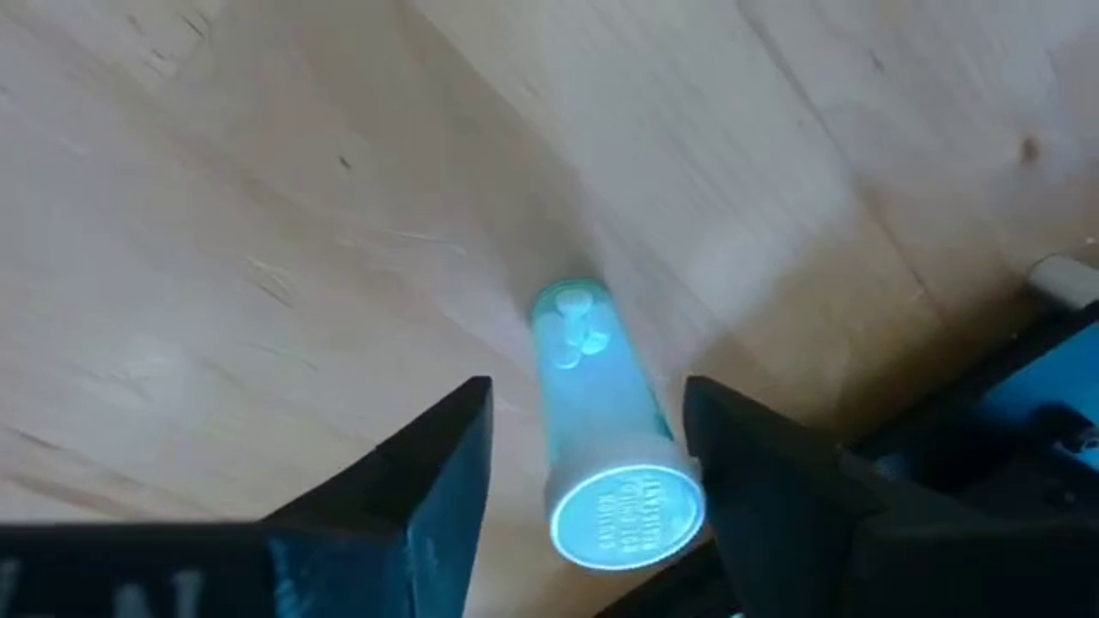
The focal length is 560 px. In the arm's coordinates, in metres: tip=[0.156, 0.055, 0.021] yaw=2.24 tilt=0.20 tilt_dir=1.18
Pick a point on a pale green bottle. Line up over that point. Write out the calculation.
Pale green bottle: at (601, 421)
Spot straight below the gripper: (603, 397)
Offset right in the image ≈ -0.002 m
Offset up in the image ≈ 0.001 m
Image right, in the arm's axes = (cos(yaw), sin(yaw)) = (cos(2.24), sin(2.24)) = (-0.620, 0.784)
Image up, in the arm's axes = (-sin(yaw), cos(yaw)) = (-0.784, -0.620)
Move = offset right × image right + offset up × image up = -0.002 × (-0.620, 0.784) + 0.001 × (-0.784, -0.620) = (0.000, -0.002) m
Target = tip + move = (0.156, 0.055) + (0.000, -0.002) = (0.156, 0.053) m
Distance to move = √(0.000² + (-0.002)²) = 0.002 m
Lined up before moving (within 0.02 m)? 0.002 < 0.02, so yes
